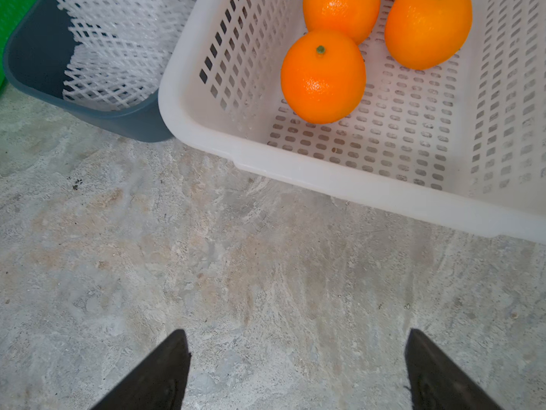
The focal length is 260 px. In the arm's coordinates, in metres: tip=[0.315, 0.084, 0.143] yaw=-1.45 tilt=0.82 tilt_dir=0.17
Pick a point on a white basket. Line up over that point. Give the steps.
White basket: at (374, 188)
Going straight down, the gripper lands at: (301, 316)
Offset right in the picture ~ 0.041 m
Offset up in the picture ~ 0.066 m
Picture right, in the arm's axes = (cos(yaw), sin(yaw)) = (cos(-1.45), sin(-1.45)) = (0.121, -0.993)
Picture up, in the arm's axes = (-sin(yaw), cos(yaw)) = (0.993, 0.121)
Move = offset right * picture right + offset up * picture up = 0.041 * (0.121, -0.993) + 0.066 * (0.993, 0.121) = (0.070, -0.033) m
Goal = tip + move = (0.315, 0.084) + (0.070, -0.033) = (0.385, 0.051) m
Distance to move = sqrt(0.070**2 + (-0.033)**2) = 0.077 m
Lined up before the move (within 0.02 m)? 0.077 >= 0.02, so no
